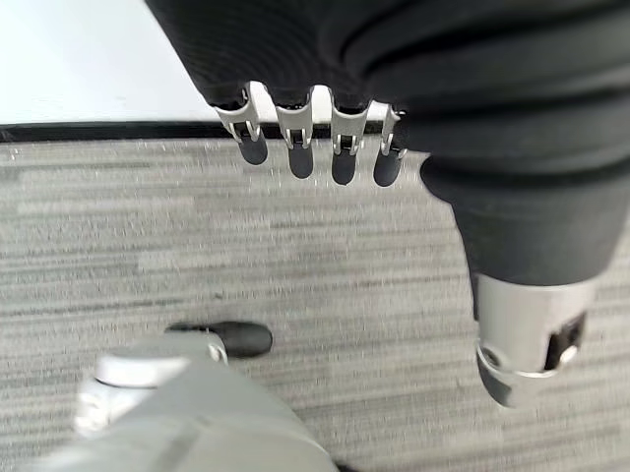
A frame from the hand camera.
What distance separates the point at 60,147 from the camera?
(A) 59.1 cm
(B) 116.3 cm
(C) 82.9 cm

(A) 59.1 cm

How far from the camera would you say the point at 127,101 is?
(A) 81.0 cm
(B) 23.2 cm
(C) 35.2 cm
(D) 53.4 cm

(D) 53.4 cm

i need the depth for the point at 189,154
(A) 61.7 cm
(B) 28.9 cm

(A) 61.7 cm

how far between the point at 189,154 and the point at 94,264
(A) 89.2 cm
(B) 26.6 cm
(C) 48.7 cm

(B) 26.6 cm

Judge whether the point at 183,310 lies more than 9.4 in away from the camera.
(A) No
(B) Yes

(B) Yes

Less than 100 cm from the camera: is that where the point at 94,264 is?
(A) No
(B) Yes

(B) Yes

